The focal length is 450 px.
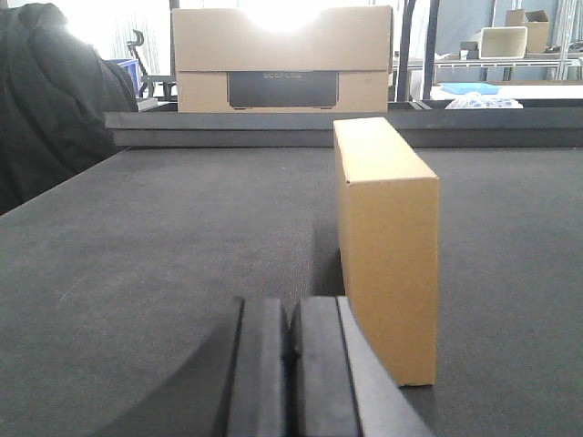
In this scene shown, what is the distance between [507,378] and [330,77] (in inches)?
30.74

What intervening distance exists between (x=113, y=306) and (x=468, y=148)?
2.681 ft

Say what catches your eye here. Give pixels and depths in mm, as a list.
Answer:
- larger box (283, 59): 985 mm

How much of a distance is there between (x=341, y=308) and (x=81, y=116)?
1.125m

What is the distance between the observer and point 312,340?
92 millimetres

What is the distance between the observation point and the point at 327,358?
88mm

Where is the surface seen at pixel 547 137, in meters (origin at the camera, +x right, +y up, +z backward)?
(0.568, 0.134, -0.963)

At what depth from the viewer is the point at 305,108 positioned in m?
1.016

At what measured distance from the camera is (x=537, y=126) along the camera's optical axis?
95.7 cm

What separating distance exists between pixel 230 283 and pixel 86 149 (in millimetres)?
815

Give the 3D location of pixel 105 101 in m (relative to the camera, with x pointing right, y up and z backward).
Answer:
(-0.440, 0.252, -1.152)

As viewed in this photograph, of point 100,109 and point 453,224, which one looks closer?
point 453,224

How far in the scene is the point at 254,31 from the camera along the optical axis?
970 mm

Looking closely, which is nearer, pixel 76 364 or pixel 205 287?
pixel 76 364

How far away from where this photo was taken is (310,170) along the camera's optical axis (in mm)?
848

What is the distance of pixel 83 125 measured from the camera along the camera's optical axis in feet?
3.594

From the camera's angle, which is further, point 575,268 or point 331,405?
point 575,268

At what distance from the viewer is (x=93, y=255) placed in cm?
52.7
